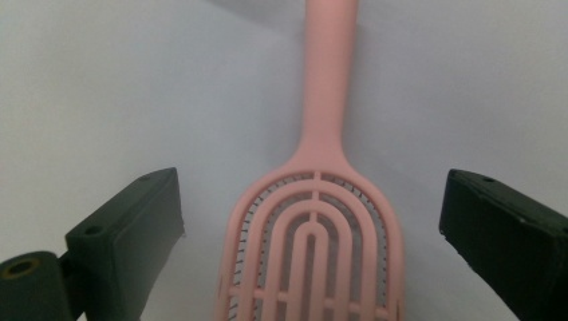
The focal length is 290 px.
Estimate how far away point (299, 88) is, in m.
0.177
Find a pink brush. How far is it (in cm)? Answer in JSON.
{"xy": [312, 264], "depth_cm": 12.3}
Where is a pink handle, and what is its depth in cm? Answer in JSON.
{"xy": [330, 14], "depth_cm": 14.8}
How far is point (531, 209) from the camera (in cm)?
6.6
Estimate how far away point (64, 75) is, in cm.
21.2
